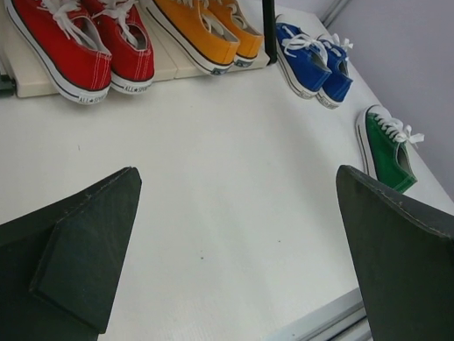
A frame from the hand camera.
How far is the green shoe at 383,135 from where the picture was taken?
27 in
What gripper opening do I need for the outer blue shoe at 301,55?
4 in
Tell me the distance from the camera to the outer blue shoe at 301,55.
29 in
